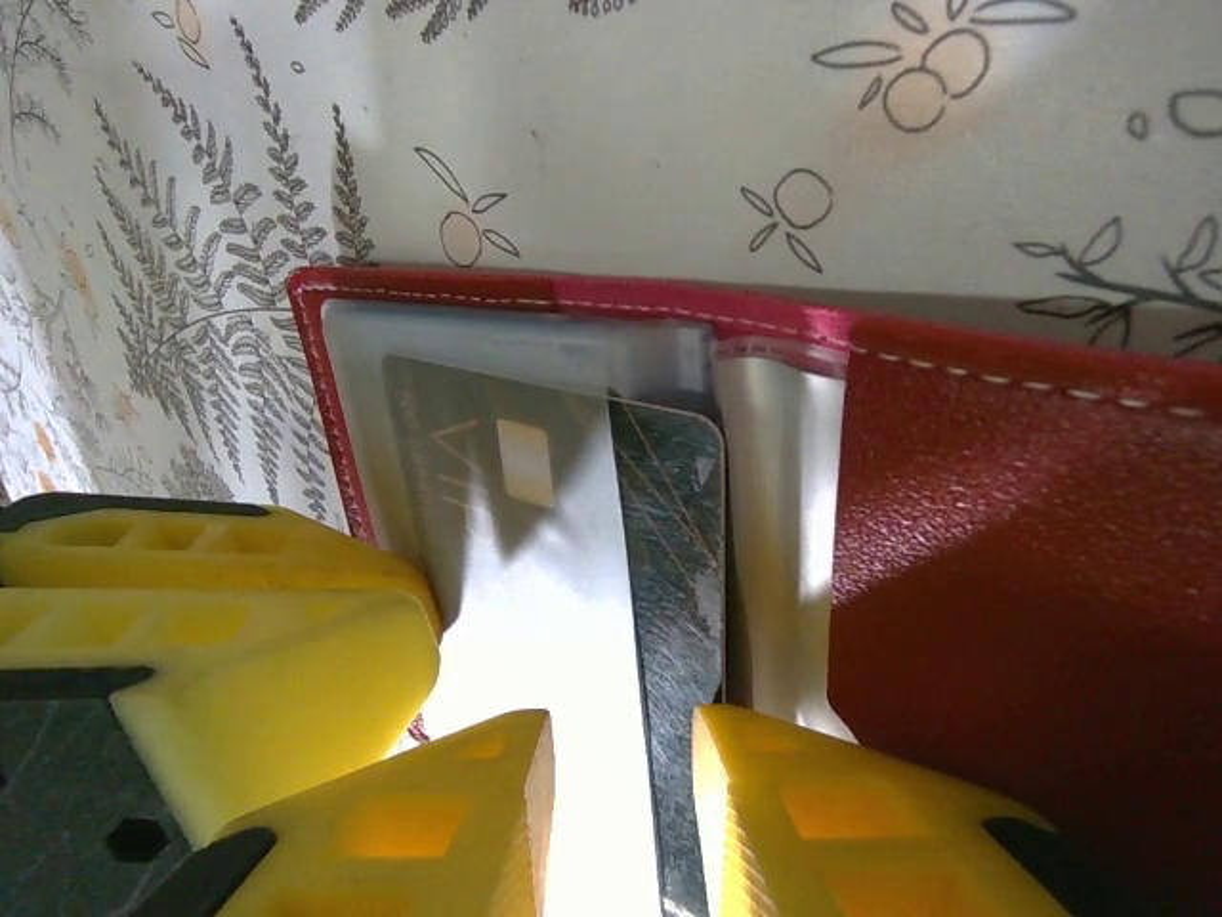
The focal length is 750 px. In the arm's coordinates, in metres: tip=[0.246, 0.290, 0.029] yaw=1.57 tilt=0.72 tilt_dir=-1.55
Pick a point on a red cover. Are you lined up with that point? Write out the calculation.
Red cover: pixel (1014, 572)
Going straight down, the gripper lands at: (653, 717)
Error right in the image ≈ 0.036 m
Error up in the image ≈ 0.036 m
Image right, in the arm's axes = (cos(yaw), sin(yaw)) = (cos(1.57), sin(1.57)) = (0.001, 1.000)
Image up, in the arm's axes = (-sin(yaw), cos(yaw)) = (-1.000, 0.001)
Move = error right · image right + error up · image up = 0.036 · (0.001, 1.000) + 0.036 · (-1.000, 0.001) = (-0.036, 0.036) m
Target = tip + move = (0.246, 0.290) + (-0.036, 0.036) = (0.210, 0.326) m
Distance to move = √((-0.036)² + 0.036²) = 0.051 m
Lined up (within 0.02 m)? 0.051 ≥ 0.02, so no
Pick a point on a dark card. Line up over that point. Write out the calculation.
Dark card: pixel (671, 556)
Going straight down, the gripper lands at: (653, 717)
Error right in the image ≈ 0.002 m
Error up in the image ≈ 0.026 m
Image right, in the arm's axes = (cos(yaw), sin(yaw)) = (cos(1.57), sin(1.57)) = (0.001, 1.000)
Image up, in the arm's axes = (-sin(yaw), cos(yaw)) = (-1.000, 0.001)
Move = error right · image right + error up · image up = 0.002 · (0.001, 1.000) + 0.026 · (-1.000, 0.001) = (-0.026, 0.002) m
Target = tip + move = (0.246, 0.290) + (-0.026, 0.002) = (0.220, 0.292) m
Distance to move = √((-0.026)² + 0.002²) = 0.026 m
Lined up already (within 0.02 m)? 0.026 ≥ 0.02, so no
